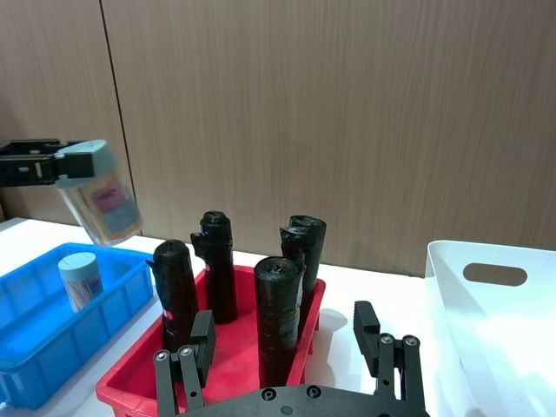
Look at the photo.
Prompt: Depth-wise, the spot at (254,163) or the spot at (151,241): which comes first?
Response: Closer: the spot at (254,163)

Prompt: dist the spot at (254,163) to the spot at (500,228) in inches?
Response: I'd say 16.3 inches.

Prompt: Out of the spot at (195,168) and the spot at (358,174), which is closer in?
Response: It looks like the spot at (358,174) is nearer.

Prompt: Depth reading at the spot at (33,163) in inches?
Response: The camera is 8.9 inches from the spot at (33,163).

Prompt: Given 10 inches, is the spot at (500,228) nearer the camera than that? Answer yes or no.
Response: No

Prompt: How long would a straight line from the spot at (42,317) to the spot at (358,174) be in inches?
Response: Roughly 21.1 inches in a straight line.

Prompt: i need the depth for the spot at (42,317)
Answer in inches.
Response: Around 19.9 inches.

